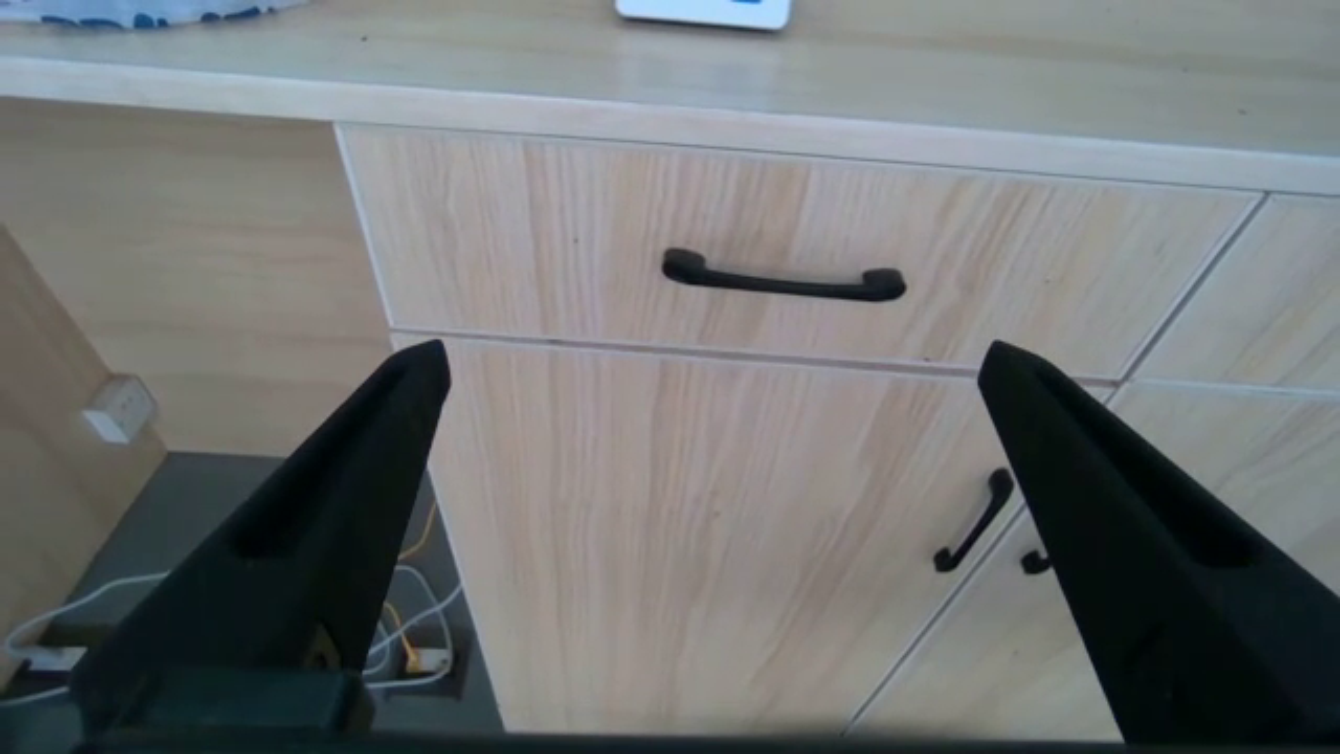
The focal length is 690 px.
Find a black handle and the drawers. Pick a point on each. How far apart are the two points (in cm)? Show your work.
Black handle: pixel (784, 285), depth: about 37.2 cm
Drawers: pixel (627, 231), depth: about 36.1 cm
Gap across the image: about 8.8 cm
Depth gap = 37.2 - 36.1 = 1.1 cm
Straight-line distance = sqrt(gap across the image^2 + depth gap^2) = sqrt(8.8^2 + 1.1^2) = 8.9 cm
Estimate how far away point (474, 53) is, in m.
0.32
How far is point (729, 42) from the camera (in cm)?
34.9
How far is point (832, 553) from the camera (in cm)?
59.0
